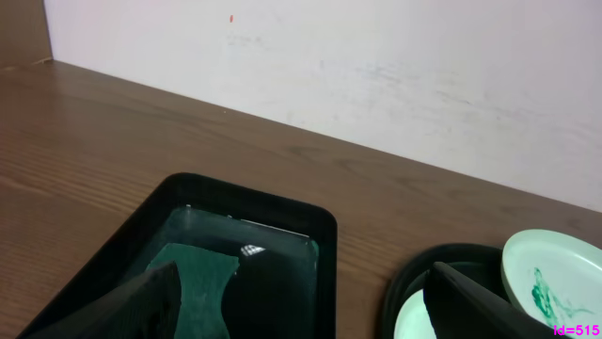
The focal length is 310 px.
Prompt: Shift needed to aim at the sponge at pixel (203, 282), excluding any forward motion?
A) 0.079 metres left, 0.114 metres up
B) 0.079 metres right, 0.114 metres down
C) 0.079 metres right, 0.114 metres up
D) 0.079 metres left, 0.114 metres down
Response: D) 0.079 metres left, 0.114 metres down

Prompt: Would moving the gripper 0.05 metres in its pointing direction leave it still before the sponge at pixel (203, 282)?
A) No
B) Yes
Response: B) Yes

